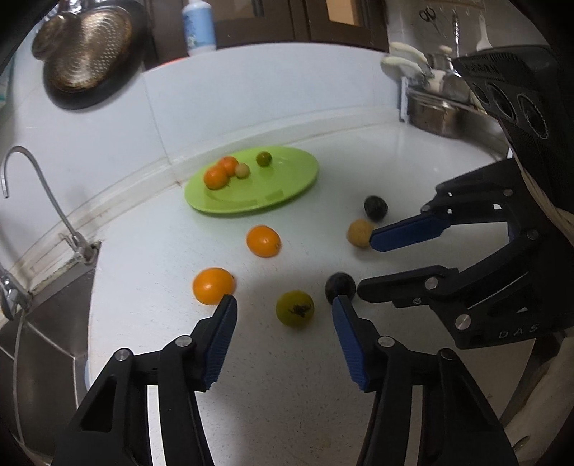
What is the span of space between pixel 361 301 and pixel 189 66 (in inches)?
18.09

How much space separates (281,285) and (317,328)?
5.4cm

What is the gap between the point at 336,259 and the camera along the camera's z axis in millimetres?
213

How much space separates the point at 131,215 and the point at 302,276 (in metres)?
0.350

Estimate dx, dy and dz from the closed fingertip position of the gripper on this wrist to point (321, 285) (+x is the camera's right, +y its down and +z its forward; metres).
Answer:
(0.034, 0.003, 0.063)

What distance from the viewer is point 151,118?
1.004 ft

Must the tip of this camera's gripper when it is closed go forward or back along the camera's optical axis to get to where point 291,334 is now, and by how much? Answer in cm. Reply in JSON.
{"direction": "forward", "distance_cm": 3.3}

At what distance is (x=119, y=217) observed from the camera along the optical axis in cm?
35.3

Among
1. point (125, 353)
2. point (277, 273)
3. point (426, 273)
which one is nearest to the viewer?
point (125, 353)

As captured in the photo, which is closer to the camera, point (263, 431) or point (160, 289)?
point (263, 431)

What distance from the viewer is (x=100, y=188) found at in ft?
1.048

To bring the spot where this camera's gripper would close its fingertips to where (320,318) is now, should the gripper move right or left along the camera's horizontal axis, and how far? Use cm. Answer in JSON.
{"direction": "right", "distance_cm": 2.9}

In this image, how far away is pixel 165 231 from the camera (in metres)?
0.288

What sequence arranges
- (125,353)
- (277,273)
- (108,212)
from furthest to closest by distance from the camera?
(108,212)
(277,273)
(125,353)

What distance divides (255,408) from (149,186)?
42.0 cm

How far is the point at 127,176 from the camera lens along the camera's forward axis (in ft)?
1.130

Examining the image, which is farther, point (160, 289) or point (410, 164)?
point (410, 164)

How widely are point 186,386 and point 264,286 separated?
0.489ft

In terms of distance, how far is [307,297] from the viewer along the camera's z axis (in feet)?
0.528

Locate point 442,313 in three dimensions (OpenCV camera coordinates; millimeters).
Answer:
(67, 30, 73)

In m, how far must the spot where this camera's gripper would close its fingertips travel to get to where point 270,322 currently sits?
0.054

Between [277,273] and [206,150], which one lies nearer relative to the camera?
[277,273]

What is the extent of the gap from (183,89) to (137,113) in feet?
0.316

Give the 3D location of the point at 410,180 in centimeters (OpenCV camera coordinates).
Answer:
(20.7, -10.3, 30.9)

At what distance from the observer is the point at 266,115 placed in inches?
16.64

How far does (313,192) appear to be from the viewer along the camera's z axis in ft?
1.004

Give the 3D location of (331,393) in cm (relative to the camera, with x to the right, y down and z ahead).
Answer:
(3.3, 10.4, 12.6)
